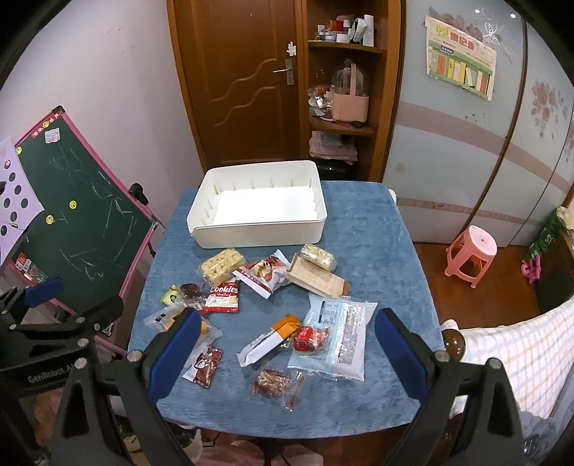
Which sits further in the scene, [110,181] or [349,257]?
[110,181]

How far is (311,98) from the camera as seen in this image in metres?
1.115

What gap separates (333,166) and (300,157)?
478 millimetres

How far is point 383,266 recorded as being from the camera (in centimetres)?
45.4

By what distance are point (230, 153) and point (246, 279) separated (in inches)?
59.89

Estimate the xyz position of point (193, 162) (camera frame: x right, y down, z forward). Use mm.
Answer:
(-753, -679, 1562)

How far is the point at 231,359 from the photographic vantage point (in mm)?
350

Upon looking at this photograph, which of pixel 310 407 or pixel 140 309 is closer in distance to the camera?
pixel 310 407

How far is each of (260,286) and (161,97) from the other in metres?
1.394

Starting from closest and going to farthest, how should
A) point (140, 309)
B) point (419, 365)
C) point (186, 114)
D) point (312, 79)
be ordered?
point (419, 365) < point (140, 309) < point (312, 79) < point (186, 114)

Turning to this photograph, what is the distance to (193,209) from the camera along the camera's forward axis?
19.34 inches

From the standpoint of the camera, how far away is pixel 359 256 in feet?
1.563

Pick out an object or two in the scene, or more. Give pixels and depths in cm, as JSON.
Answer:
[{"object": "blue-covered table", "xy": [380, 233], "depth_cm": 51.5}, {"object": "pink stool", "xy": [470, 253], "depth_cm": 95.5}, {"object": "white plastic bin", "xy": [258, 235], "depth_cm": 46.9}, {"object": "nut bar", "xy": [274, 384], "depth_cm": 29.8}, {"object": "corner shelf", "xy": [340, 127], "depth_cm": 89.1}, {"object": "pale blue pouch", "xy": [339, 335], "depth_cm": 33.8}]

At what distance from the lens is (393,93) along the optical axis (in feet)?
2.078

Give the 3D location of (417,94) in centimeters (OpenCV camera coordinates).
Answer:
(53.4, -62.8, 62.1)

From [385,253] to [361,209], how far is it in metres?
0.157

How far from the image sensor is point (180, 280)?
459mm

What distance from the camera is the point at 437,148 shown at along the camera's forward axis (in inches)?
31.29
